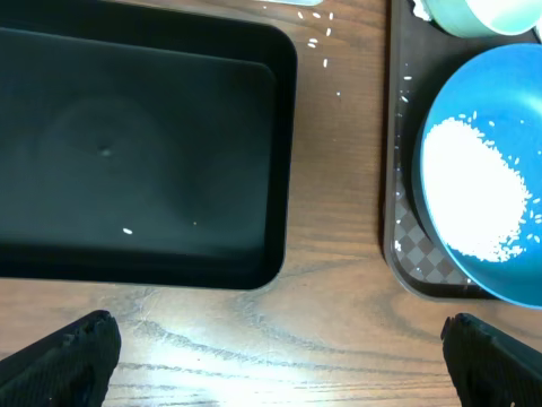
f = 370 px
Operator: If this photo were rotated 90 degrees counterclockwise, would the mint-green bowl seen at (472,18) end up nearer the top or bottom?
Robot: Top.
Operator: Moving the black tray seen at (105,107) away from the photo's centre by pushing: which side is the pusher on, left or right?
Robot: Right.
